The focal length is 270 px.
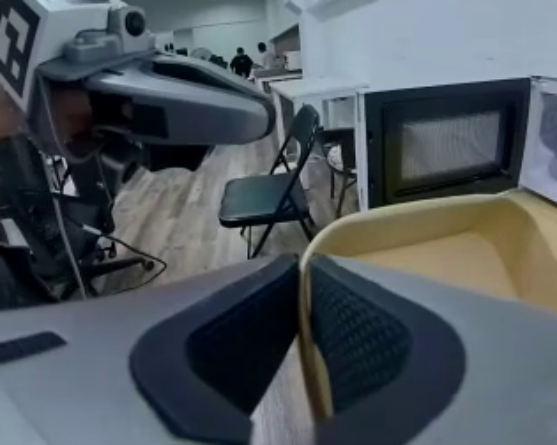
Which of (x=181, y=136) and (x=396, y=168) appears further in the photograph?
(x=396, y=168)

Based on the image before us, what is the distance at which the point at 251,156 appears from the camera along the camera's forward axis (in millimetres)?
2828

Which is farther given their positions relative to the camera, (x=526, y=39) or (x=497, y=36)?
(x=497, y=36)

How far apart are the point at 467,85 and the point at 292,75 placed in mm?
3134

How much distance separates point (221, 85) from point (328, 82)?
2.226 meters

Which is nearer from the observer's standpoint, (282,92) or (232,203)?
(232,203)

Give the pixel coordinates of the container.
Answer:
(495, 255)

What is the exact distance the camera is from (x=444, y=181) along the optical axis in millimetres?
455

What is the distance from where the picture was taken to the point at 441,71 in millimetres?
949

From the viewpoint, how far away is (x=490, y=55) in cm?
65.8

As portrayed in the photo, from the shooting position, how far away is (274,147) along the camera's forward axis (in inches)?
116.24

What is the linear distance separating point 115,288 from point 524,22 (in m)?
2.127

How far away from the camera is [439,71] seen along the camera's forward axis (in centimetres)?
96.1

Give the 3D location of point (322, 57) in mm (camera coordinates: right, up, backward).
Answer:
(491, 1833, -2565)

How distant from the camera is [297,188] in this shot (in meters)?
1.266

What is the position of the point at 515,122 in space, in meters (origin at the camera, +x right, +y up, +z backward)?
(0.456, 0.155, -0.375)

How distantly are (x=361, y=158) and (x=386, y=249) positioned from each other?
325 millimetres

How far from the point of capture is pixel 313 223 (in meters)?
1.744
